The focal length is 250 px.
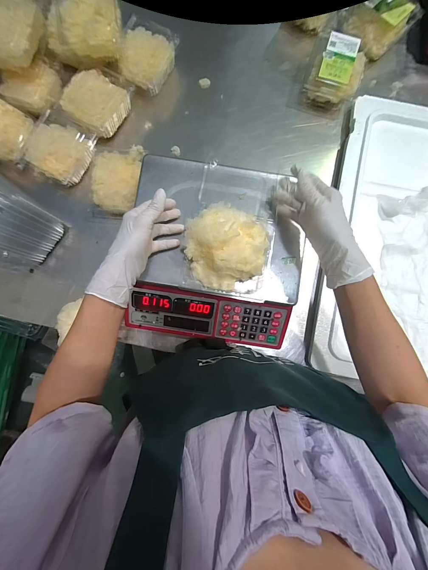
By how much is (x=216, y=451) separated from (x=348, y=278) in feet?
0.805

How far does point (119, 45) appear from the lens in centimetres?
46.5

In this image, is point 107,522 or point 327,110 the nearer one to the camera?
point 107,522

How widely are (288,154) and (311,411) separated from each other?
20.76 inches

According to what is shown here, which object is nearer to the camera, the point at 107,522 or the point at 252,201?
the point at 107,522

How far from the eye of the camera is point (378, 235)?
50.1 cm

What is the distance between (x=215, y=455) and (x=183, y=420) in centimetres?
3.7

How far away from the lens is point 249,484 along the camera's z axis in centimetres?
17.4

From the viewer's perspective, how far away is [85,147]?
50.4 centimetres

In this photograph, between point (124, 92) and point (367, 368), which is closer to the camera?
point (367, 368)

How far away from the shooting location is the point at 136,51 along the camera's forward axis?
1.667ft

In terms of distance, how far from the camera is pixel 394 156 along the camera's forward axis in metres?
0.509

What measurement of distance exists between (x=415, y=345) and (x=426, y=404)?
0.216 meters

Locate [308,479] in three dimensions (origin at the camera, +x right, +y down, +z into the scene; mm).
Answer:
(71, 146, 189)

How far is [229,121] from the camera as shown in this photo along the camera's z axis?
55.2cm

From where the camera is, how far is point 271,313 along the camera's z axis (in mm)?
447

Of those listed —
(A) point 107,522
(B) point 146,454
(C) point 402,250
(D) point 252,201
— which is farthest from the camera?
(C) point 402,250

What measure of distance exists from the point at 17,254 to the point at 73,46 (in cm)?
39.2

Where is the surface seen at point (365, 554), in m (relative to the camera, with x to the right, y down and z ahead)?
(0.092, 0.164, 0.153)

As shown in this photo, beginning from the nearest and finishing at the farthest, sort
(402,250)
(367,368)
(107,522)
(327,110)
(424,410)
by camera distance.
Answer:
(107,522)
(424,410)
(367,368)
(402,250)
(327,110)

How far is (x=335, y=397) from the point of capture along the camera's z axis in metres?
0.277

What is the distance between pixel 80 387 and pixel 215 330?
9.30 inches

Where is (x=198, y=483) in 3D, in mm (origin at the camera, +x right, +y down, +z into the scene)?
(-11, 137, 173)
